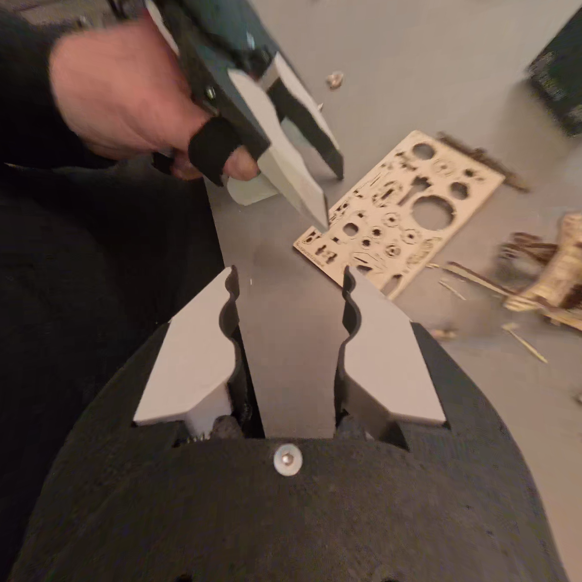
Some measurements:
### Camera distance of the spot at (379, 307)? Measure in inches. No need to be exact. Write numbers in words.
Four inches

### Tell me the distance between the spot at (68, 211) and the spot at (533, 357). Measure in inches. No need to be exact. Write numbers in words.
Fourteen inches

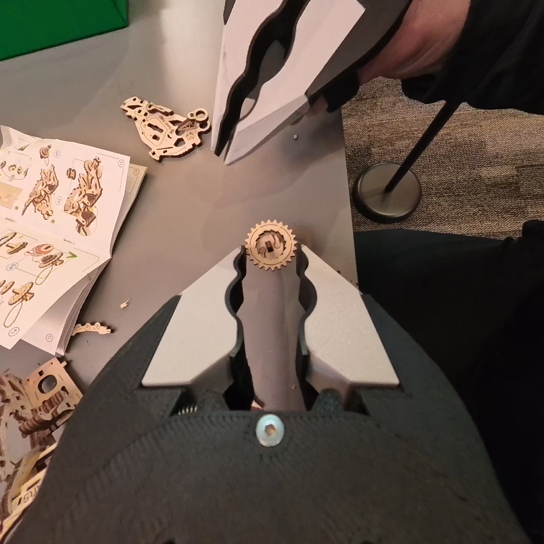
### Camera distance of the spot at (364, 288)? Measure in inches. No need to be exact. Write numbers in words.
Nine inches

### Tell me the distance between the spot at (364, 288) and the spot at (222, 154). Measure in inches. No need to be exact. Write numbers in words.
Seven inches

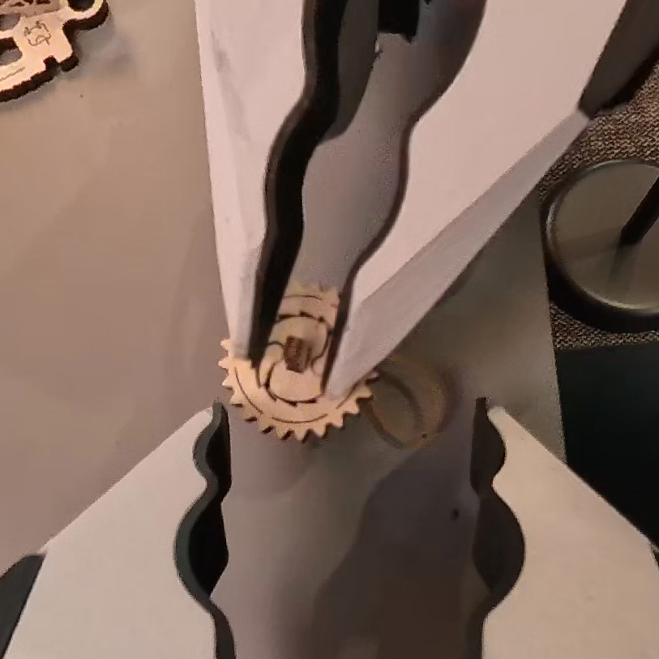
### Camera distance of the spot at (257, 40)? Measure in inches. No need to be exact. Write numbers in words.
Five inches

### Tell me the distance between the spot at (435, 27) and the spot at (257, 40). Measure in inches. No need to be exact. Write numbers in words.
Four inches

